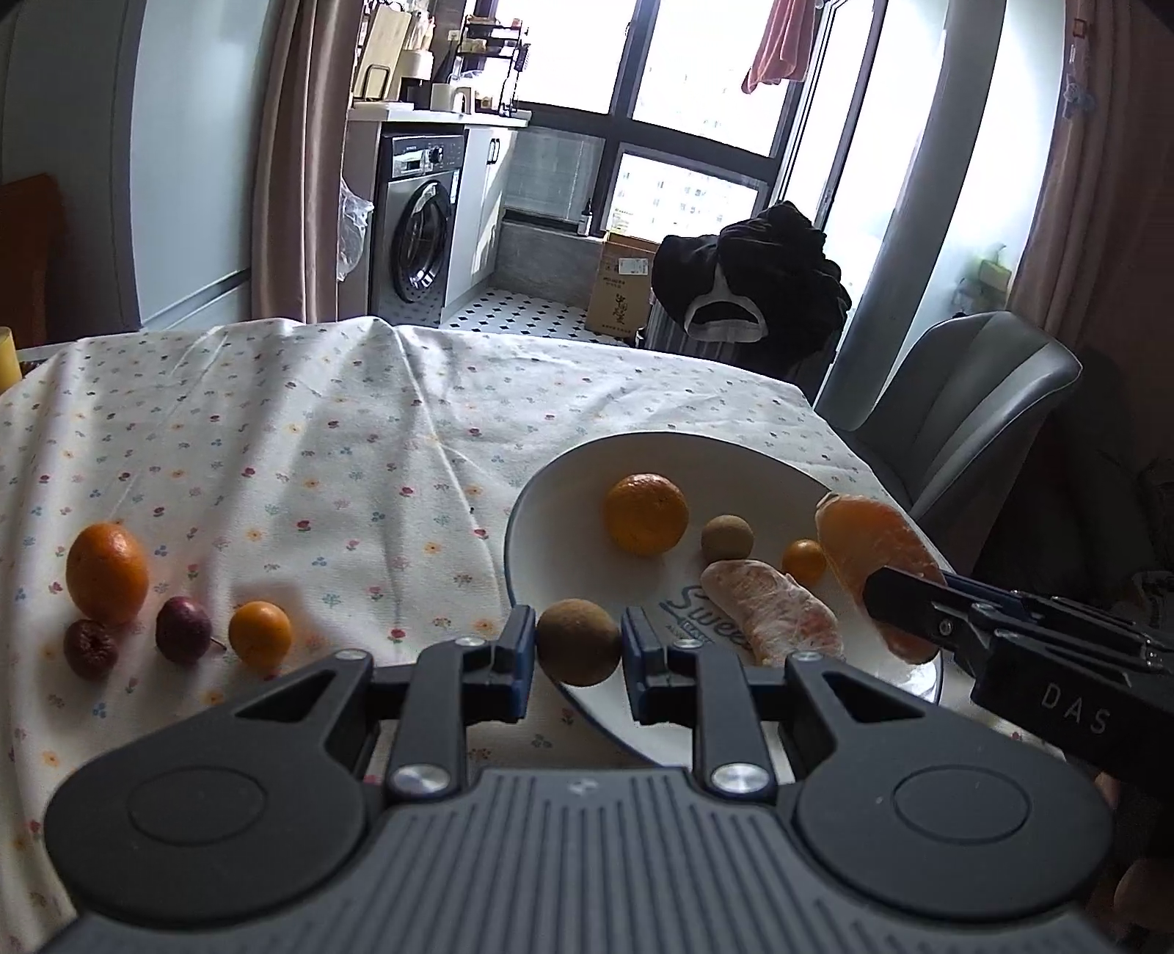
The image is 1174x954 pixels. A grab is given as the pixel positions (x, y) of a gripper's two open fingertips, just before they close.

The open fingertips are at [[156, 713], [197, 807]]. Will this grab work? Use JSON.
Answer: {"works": false, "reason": "misses"}

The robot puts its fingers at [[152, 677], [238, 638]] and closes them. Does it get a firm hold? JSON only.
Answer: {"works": false, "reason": "slips"}

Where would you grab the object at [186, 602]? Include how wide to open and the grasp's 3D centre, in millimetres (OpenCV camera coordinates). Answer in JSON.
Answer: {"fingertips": [[186, 589], [191, 698]], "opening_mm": 54, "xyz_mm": [-155, 59, 167]}

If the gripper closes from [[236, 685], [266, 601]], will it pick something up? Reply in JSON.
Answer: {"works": true}

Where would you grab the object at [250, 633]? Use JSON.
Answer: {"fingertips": [[233, 708], [290, 586]]}

